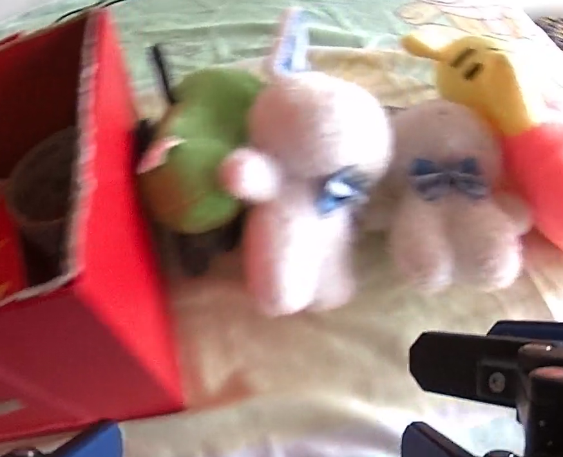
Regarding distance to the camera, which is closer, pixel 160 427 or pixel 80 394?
pixel 80 394

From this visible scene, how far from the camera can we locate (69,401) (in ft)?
0.62

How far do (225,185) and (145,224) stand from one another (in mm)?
54

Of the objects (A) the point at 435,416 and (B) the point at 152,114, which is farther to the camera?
(B) the point at 152,114

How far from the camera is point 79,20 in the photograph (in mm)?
237

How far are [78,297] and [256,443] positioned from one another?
12.5 centimetres

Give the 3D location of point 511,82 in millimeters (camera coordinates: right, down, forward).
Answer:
(124, -84, 232)

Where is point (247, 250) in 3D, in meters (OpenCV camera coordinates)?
(-0.016, 0.010, 0.226)

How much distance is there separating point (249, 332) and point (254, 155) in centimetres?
9.4

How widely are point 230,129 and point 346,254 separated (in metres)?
0.09

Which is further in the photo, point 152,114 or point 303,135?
point 152,114

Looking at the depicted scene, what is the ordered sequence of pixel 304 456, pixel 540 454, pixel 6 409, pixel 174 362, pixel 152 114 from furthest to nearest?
pixel 152 114 → pixel 174 362 → pixel 304 456 → pixel 6 409 → pixel 540 454

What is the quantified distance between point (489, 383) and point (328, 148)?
136 mm

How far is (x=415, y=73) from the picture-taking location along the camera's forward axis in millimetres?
384

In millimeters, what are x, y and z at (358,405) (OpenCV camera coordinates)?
(39, 86, 222)

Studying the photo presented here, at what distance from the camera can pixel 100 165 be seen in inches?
6.86

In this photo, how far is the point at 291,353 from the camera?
0.24 meters

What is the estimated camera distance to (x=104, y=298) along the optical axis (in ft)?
0.49

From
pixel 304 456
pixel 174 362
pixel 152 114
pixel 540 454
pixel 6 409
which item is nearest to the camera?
pixel 540 454

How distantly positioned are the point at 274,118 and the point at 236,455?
165 mm

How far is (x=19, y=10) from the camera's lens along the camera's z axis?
56.4 cm

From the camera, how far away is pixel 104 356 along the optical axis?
0.17m

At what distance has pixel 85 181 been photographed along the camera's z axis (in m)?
0.15
